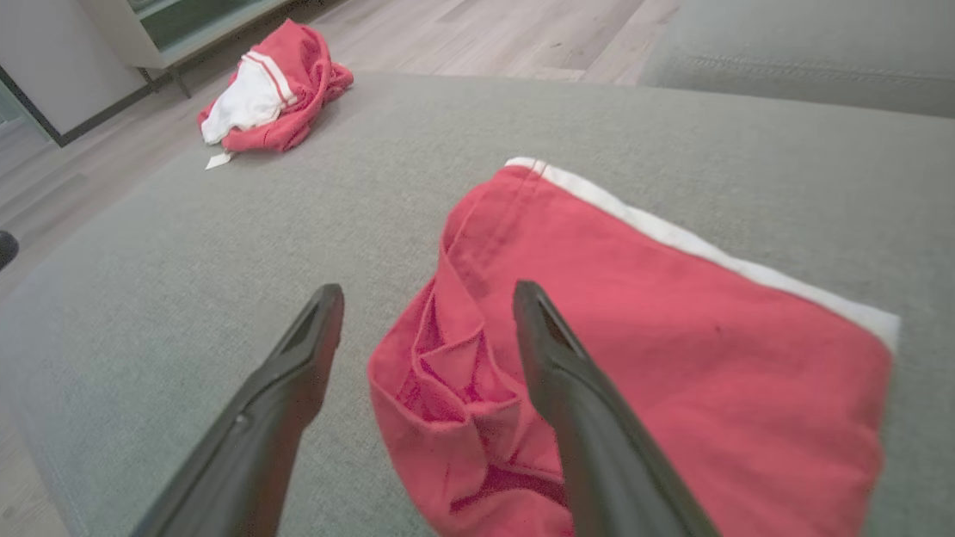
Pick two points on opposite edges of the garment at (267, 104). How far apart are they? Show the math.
Real size ≈ 15.3 cm
Opposite edges: (227, 151), (323, 40)
Size in pixels = √((323 - 227)² + (151 - 40)²) = 147 px
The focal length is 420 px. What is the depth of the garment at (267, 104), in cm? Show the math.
Depth = focal length × real size / size in pixels = 420 × 15.3 / 147 = 43.7 cm
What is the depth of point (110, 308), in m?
0.32
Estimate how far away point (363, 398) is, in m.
0.21
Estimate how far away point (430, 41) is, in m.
1.54
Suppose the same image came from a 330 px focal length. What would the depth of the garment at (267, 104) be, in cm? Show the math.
Depth = focal length × real size / size in pixels = 330 × 15.3 / 147 = 34.3 cm
